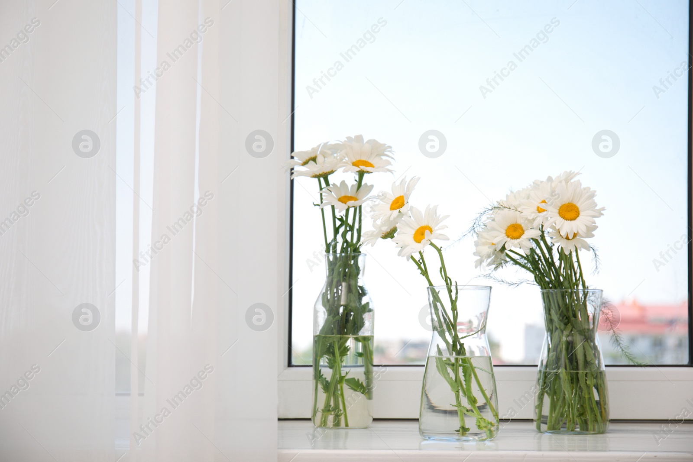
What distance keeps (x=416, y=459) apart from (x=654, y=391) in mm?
555

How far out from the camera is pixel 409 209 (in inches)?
34.3

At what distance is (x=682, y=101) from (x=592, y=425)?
722mm

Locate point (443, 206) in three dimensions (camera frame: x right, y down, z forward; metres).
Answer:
(0.21, -0.05, 1.12)

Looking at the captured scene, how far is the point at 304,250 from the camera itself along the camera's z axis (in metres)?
1.12

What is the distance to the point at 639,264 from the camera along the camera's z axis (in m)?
1.11

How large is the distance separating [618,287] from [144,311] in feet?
3.03

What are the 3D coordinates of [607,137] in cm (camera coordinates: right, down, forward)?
(56, -20, 114)

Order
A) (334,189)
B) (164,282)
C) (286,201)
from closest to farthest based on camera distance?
(164,282) → (334,189) → (286,201)

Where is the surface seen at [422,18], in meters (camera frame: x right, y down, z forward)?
(0.17, -0.47, 1.16)

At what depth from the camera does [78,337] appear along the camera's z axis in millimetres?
766

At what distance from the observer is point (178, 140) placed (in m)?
0.79

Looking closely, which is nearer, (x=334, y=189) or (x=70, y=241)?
(x=70, y=241)

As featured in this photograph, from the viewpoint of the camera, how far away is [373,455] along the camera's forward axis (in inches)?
32.2

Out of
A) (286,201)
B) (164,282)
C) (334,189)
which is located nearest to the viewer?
(164,282)

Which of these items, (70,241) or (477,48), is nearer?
(70,241)

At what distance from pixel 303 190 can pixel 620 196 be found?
2.21 feet

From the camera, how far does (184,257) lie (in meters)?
0.78

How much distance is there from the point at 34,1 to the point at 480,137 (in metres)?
0.85

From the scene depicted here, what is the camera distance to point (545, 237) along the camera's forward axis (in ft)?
3.30

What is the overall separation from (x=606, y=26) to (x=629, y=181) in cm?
34

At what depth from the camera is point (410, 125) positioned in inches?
44.9

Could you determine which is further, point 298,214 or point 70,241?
point 298,214
